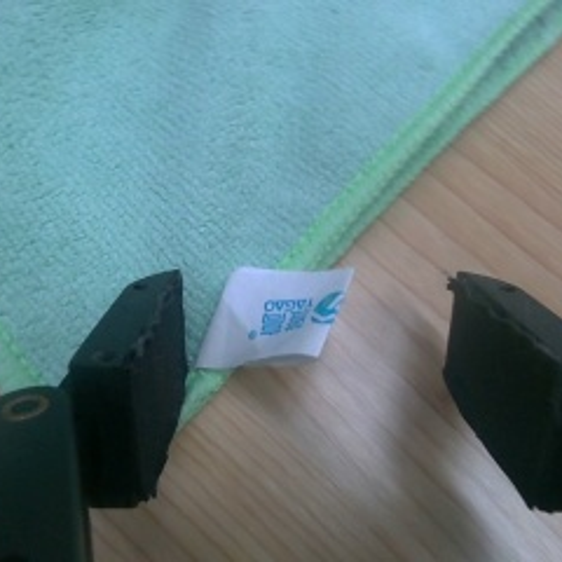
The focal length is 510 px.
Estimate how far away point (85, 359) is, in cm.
6.6
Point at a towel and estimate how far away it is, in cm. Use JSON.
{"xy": [69, 146], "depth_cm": 11.6}
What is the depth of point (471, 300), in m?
0.09
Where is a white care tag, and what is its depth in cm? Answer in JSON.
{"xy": [279, 305], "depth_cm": 9.2}
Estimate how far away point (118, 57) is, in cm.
13.7
